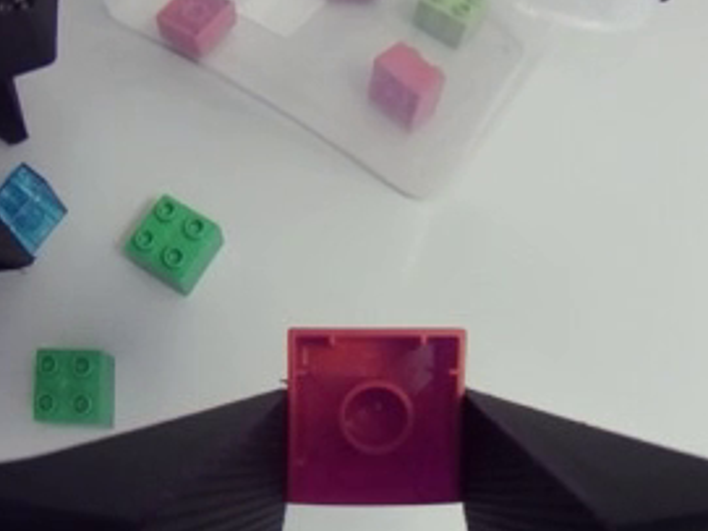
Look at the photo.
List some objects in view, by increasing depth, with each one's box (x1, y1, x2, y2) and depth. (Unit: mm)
1. green toy block: [34, 348, 115, 426]; 215 mm
2. green toy block: [125, 194, 225, 296]; 246 mm

